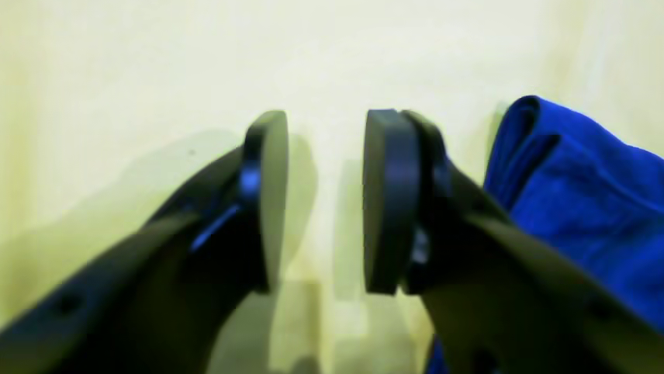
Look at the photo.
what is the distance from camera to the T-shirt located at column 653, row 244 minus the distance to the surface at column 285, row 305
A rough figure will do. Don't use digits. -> Thirty-two millimetres
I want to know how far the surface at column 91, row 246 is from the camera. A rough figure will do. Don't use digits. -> One hundred twenty-one millimetres
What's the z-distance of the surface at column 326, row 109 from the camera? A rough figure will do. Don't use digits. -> One hundred thirty-nine millimetres
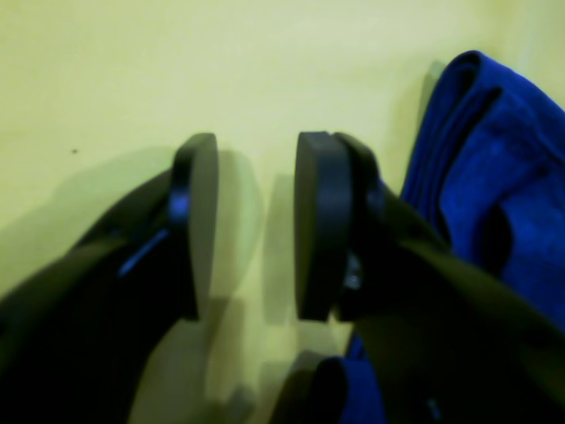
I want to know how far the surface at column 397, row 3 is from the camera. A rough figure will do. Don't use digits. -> One hundred forty-five millimetres
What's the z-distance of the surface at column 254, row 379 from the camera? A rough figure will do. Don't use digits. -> One hundred thirty-six millimetres
